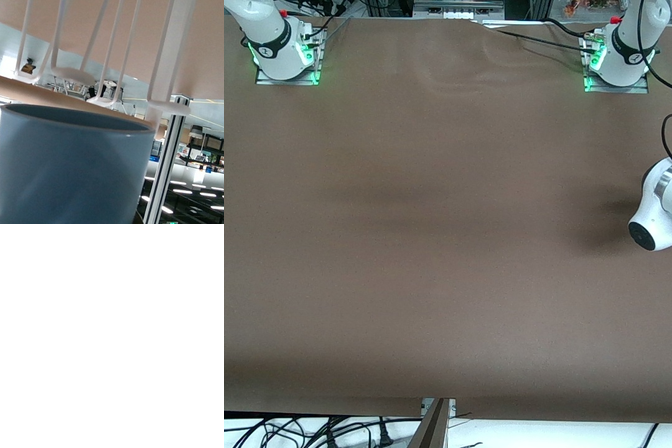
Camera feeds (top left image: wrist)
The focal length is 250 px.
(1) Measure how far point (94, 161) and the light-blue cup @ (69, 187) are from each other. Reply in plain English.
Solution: Roughly 1.4cm in a straight line.
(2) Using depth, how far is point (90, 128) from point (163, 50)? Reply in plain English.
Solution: My estimate is 16.7cm.
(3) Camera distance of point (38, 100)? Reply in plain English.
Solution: It's about 16.1cm away.
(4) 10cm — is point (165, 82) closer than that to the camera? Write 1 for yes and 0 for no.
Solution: 0
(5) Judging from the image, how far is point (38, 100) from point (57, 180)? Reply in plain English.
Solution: ~8.3cm
